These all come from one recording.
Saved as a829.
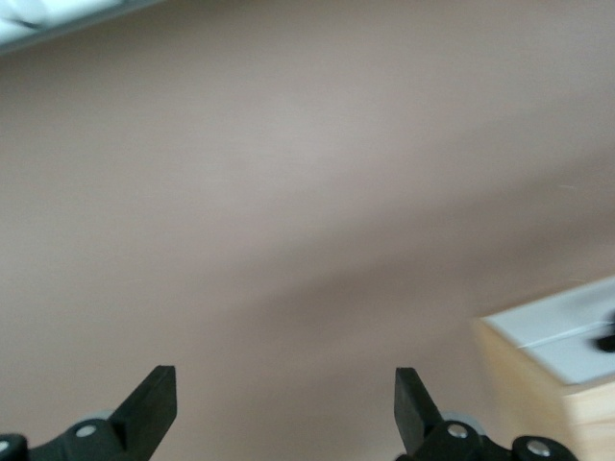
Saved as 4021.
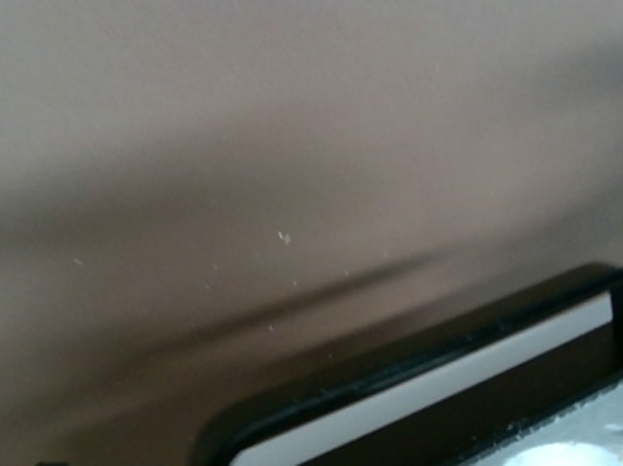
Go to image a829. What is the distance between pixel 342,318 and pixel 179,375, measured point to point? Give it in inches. About 10.0 in
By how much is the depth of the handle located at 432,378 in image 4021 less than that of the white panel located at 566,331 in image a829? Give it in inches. 9.0 in
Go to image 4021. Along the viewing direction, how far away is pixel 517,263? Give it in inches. About 14.5 in
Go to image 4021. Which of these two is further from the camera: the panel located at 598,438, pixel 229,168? Pixel 229,168
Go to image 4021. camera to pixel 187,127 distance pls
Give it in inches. About 10.6 in
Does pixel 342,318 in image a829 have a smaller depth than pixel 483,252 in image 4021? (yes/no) No
